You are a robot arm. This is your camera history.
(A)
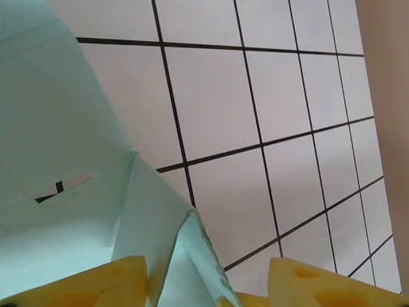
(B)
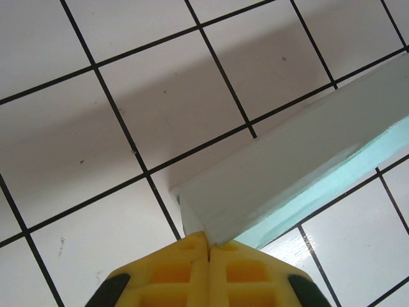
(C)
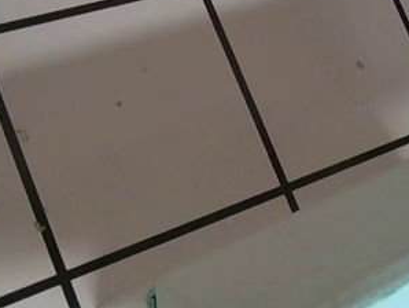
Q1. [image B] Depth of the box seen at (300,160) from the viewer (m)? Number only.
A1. 0.115

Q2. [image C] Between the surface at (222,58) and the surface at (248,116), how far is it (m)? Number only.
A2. 0.028

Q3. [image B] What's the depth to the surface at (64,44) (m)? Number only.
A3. 0.208

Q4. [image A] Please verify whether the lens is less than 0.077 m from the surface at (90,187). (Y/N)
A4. N

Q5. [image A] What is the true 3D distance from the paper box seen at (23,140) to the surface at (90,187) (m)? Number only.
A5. 0.045

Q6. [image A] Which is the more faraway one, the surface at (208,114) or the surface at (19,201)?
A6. surface at (208,114)

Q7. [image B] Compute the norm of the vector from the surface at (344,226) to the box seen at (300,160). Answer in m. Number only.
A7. 0.161

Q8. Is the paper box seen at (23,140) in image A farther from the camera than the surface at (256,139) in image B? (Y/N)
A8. N

